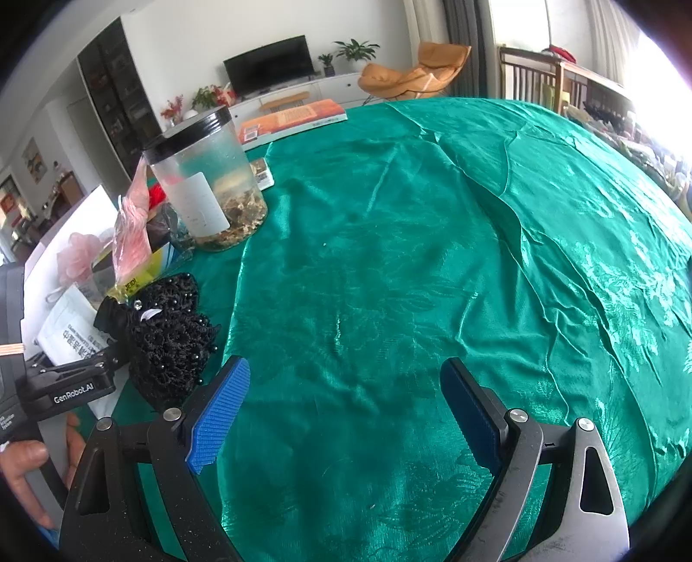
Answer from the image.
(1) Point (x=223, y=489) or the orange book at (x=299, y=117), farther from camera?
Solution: The orange book at (x=299, y=117) is the farther one.
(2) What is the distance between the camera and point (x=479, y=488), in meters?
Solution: 0.081m.
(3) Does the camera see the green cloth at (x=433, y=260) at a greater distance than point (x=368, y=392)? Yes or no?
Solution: yes
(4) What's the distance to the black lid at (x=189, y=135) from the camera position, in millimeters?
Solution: 151mm, roughly.
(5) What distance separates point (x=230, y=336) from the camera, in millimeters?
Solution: That's 163mm.
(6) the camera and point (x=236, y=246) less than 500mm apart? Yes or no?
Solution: yes
